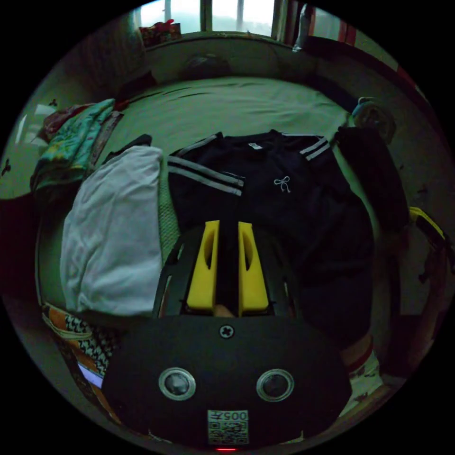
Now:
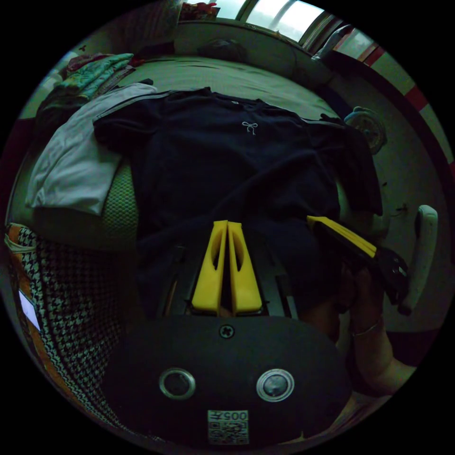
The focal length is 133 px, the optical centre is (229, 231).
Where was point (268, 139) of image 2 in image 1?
[303, 192]
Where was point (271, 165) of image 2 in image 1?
[315, 231]
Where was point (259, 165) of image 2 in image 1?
[305, 236]
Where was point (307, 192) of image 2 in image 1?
[347, 244]
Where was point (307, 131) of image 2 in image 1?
[333, 157]
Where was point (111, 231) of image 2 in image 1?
hidden
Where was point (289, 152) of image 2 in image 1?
[326, 202]
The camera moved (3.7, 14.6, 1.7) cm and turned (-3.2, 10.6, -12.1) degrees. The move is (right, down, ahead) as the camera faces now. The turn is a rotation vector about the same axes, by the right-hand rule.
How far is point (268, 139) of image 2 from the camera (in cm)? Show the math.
In image 1: (303, 192)
Lens distortion: too large to triangulate
Depth ≈ 25.9 cm
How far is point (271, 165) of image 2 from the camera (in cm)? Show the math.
In image 1: (315, 231)
Lens distortion: too large to triangulate
Depth ≈ 23.3 cm
